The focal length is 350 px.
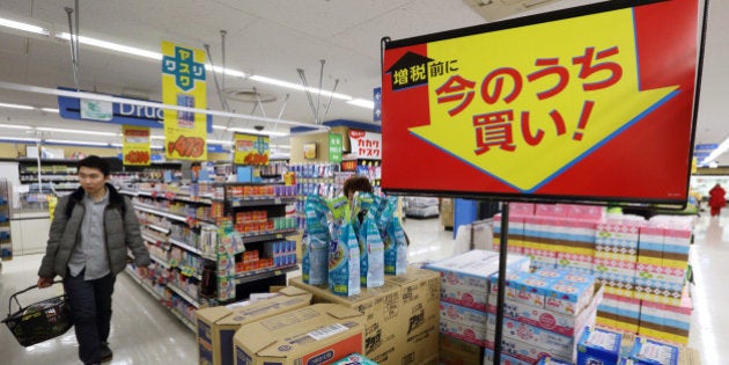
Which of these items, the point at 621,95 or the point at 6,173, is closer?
the point at 621,95

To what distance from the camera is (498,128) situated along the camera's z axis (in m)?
1.05

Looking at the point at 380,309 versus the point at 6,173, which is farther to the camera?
the point at 6,173

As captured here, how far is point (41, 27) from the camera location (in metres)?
4.08

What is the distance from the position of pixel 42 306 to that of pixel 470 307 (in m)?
3.43

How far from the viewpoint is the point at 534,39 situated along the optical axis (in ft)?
3.26

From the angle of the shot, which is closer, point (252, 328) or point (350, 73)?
point (252, 328)

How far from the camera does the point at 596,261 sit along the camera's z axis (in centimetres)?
329

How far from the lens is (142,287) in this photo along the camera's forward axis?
18.1ft

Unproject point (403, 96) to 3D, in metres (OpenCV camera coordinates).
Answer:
(0.14, -0.31, 1.26)

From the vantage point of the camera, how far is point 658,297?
3059mm

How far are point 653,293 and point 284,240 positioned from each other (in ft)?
12.5

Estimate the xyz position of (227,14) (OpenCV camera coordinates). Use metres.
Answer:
(-1.64, -2.00, 4.13)

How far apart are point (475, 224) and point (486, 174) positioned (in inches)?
133

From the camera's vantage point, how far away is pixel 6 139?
1661 cm

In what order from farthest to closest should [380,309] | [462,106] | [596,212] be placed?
[596,212]
[380,309]
[462,106]

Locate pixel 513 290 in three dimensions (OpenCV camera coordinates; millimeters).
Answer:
(604, 437, 1405)

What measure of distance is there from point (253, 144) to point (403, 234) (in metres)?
7.16

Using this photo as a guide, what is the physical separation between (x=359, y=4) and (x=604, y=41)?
11.3 feet

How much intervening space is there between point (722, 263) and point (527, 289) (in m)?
9.05

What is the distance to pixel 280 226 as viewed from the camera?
4.20m

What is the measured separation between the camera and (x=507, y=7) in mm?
3479

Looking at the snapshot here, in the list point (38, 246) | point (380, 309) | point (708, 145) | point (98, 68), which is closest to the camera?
point (380, 309)
